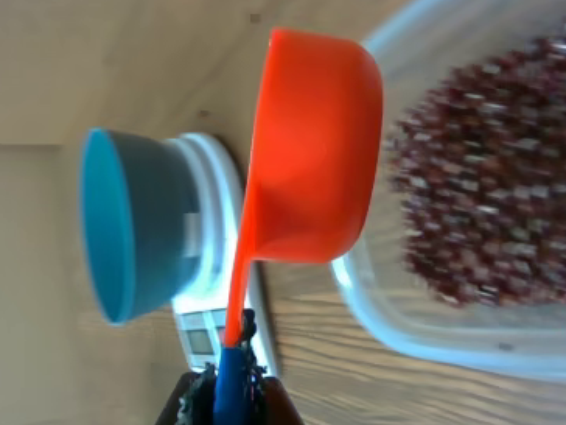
Q: As seen in the photo, which lies farther from the camera: point x=459, y=209 or point x=356, y=366?
(A) point x=356, y=366
(B) point x=459, y=209
A: (A)
Q: At what distance from the camera does point x=473, y=165 appear?
(A) 7 in
(B) 4 in
A: (A)
Q: Which sits further from the lens, point x=94, y=210 or point x=470, y=139?
(A) point x=470, y=139
(B) point x=94, y=210
A: (B)
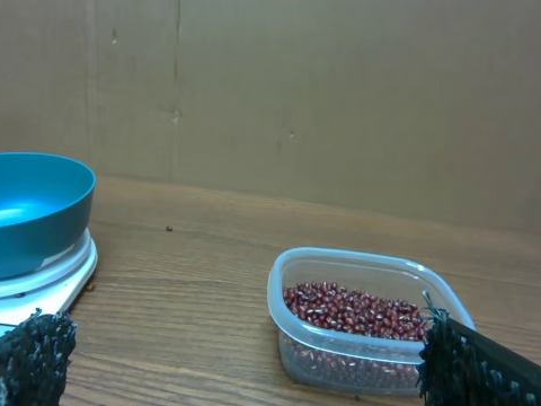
Q: At what distance from the camera does point x=245, y=88 appear?
(A) 140 in
(B) 76 in
(C) 41 in
(D) 22 in
A: (D)
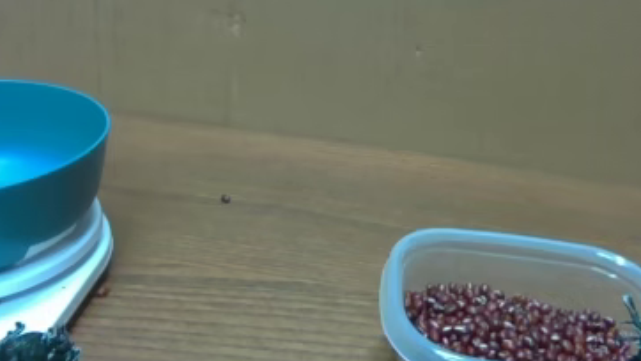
Q: At what distance from the camera does point x=432, y=154 appear?
(A) 42 in
(B) 25 in
A: (B)
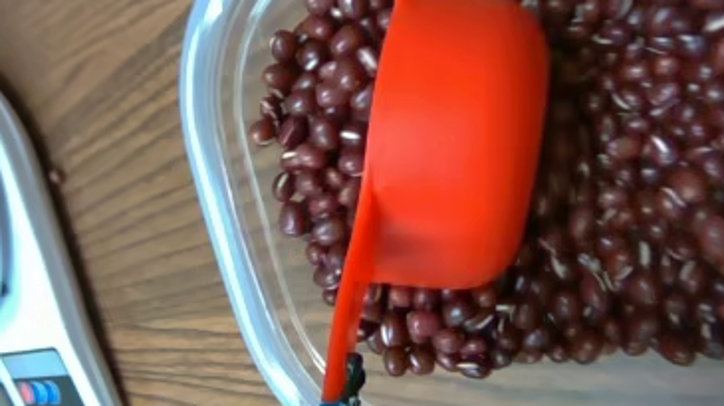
Q: At what distance from the camera does point x=18, y=22 appear?
(A) 19 in
(B) 12 in
A: (B)
